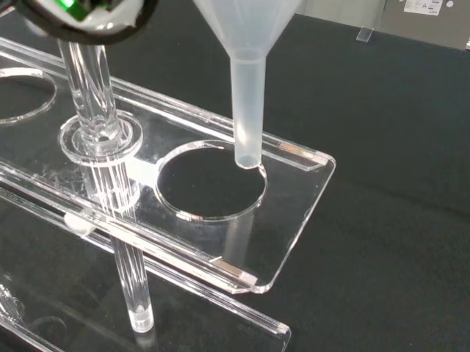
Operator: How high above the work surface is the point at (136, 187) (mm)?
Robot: 186 mm
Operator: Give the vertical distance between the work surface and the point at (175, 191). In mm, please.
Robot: 187 mm
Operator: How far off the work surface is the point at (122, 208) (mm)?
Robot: 186 mm
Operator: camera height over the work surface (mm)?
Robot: 318 mm
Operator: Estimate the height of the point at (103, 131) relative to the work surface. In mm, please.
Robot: 191 mm
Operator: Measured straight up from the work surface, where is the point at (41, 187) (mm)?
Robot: 185 mm
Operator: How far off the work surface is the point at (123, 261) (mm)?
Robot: 93 mm
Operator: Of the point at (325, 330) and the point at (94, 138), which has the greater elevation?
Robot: the point at (94, 138)
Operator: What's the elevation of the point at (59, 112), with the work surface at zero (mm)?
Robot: 187 mm
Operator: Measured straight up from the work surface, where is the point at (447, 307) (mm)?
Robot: 0 mm
